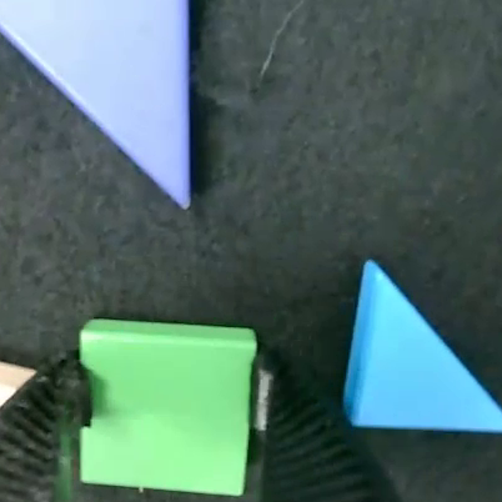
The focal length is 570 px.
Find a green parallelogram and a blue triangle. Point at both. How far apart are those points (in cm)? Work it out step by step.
Green parallelogram: pixel (170, 383), depth ≈ 11.5 cm
Blue triangle: pixel (408, 381), depth ≈ 11.3 cm
Difference in the image plane ≈ 4.8 cm
Depth difference = 11.5 - 11.3 = 0.2 cm
Total distance = √(difference in the image plane² + depth difference²) = √(4.8² + 0.2²) = 4.8 cm
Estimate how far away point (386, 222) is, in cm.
11.4
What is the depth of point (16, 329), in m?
0.122
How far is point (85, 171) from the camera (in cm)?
11.1
